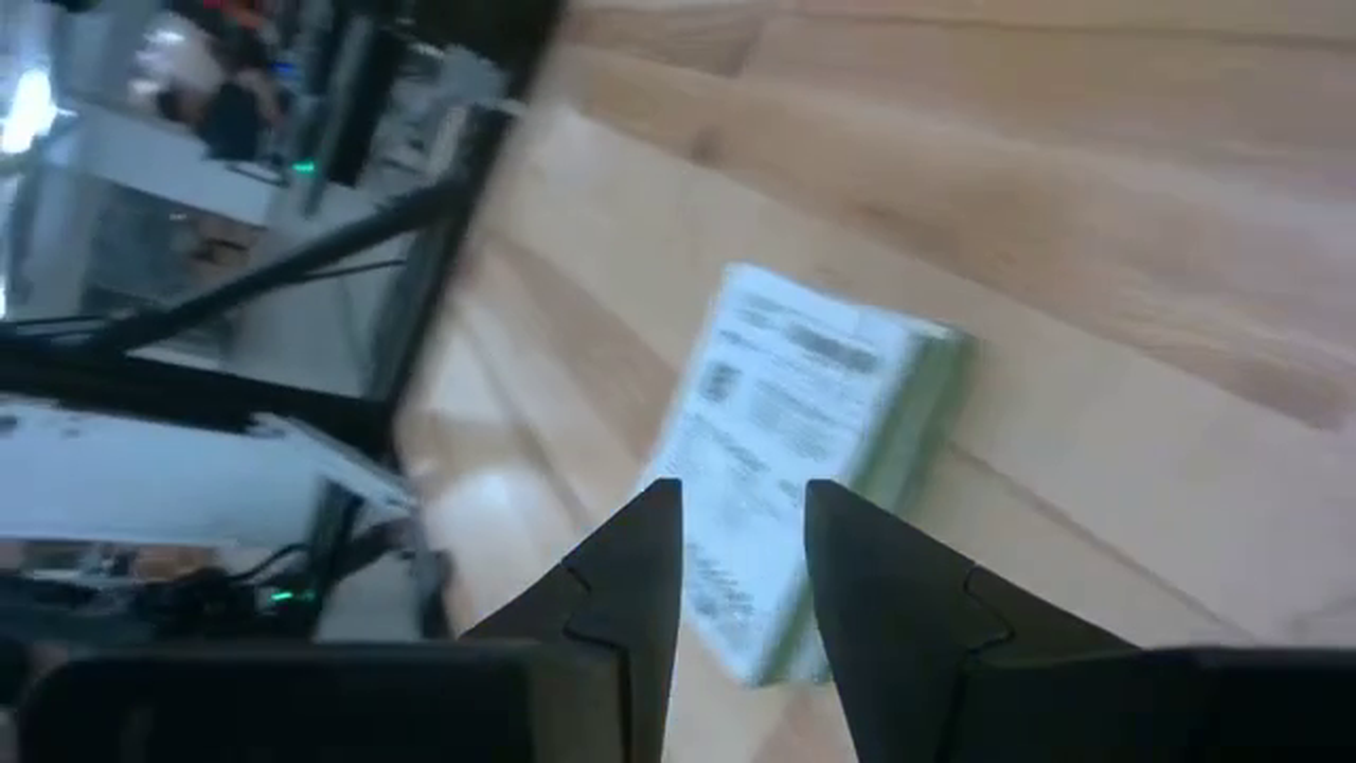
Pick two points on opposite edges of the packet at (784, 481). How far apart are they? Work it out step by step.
Physical size ≈ 11.5 cm
Edge pixels: (718, 653), (854, 303)
Size in the image = √((854 - 718)² + (653 - 303)²) = 375 px
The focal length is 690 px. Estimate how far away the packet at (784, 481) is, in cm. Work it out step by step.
Distance = focal length × physical size / size in the image = 690 × 11.5 / 375 = 21.2 cm
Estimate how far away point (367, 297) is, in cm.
67.9
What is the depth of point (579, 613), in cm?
6.4
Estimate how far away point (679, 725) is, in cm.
26.9
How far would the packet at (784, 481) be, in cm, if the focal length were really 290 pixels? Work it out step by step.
Distance = focal length × physical size / size in the image = 290 × 11.5 / 375 = 8.9 cm
